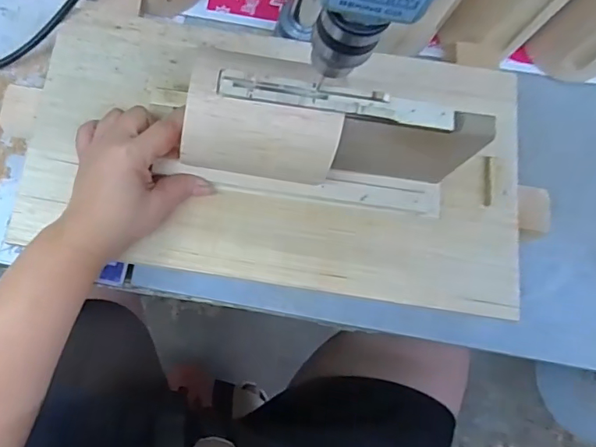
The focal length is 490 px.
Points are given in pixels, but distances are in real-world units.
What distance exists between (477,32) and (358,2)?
0.282m

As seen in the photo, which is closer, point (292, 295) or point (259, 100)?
point (259, 100)

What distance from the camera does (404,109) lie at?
0.332 metres

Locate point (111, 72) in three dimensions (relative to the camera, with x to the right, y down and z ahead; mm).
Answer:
(-155, -124, 385)

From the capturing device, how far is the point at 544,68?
51.6cm

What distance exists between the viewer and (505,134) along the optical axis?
0.447m

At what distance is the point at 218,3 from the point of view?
0.466m

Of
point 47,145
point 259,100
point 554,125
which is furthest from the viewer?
point 554,125

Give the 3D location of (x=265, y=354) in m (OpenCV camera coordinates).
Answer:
(-0.074, 0.272, 1.006)

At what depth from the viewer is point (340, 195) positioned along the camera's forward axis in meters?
0.388

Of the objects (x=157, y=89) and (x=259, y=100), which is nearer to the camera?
(x=259, y=100)

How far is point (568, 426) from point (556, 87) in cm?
84.0

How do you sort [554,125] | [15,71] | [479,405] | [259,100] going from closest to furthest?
[259,100] < [15,71] < [554,125] < [479,405]

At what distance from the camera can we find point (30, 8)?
0.420 meters

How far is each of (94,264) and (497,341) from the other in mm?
322

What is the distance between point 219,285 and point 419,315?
0.514 ft

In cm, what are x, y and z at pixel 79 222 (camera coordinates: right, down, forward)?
(-14.1, -0.1, 29.2)

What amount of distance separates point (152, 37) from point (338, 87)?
0.179m

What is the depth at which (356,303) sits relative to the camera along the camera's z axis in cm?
39.3

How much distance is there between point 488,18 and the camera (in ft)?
1.494

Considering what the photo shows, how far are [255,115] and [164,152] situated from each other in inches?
2.64

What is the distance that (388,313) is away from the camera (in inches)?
15.60
